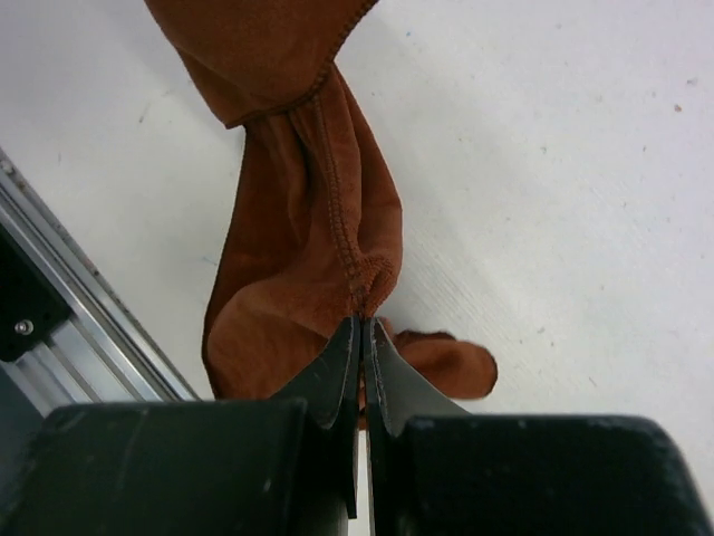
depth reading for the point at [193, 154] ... 0.39 meters
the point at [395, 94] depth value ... 0.39 meters
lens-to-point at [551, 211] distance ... 0.38 meters
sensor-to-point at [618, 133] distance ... 0.39 meters
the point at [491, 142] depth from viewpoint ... 0.39 meters
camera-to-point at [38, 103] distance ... 0.39 meters
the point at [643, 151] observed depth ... 0.39 meters
